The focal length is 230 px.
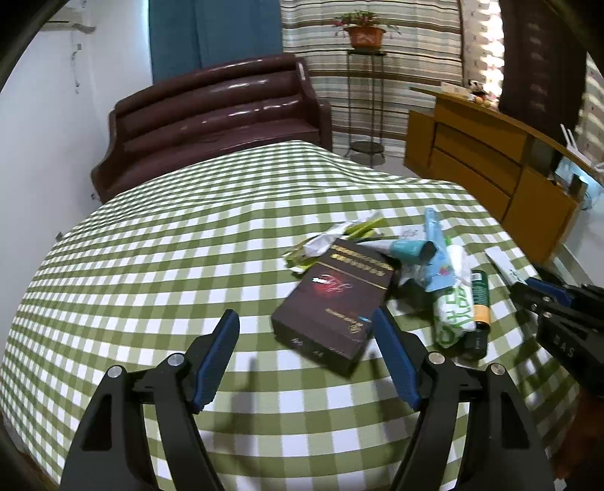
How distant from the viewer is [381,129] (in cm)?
170.1

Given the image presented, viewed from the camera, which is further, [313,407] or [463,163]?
[463,163]

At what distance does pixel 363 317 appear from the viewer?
0.442ft

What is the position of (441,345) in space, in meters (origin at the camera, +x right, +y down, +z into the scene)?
(0.095, 0.064, 0.131)

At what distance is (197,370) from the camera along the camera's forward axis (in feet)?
0.223

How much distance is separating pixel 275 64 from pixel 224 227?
2054 millimetres

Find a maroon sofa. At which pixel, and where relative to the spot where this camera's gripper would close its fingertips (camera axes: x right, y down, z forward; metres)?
(211, 121), offset (-0.762, -1.112, 1.432)

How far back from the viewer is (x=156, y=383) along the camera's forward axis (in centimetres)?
5.7

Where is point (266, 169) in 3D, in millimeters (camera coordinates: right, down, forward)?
(-70, -153, 401)

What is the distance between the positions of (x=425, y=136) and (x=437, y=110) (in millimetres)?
253

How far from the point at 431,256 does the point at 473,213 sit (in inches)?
7.16

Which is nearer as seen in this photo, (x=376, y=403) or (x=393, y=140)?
(x=376, y=403)

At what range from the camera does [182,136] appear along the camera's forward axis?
1536 millimetres

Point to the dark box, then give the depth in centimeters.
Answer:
[334,298], 14.6 centimeters

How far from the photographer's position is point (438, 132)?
1176 millimetres

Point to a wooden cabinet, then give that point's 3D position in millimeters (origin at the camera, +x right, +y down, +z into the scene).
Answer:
[491, 162], at (993, -481, 866)

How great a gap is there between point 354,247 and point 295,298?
0.064 metres

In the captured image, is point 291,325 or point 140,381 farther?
point 291,325

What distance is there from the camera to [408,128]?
144.7 cm

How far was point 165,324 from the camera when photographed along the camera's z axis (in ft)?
0.537
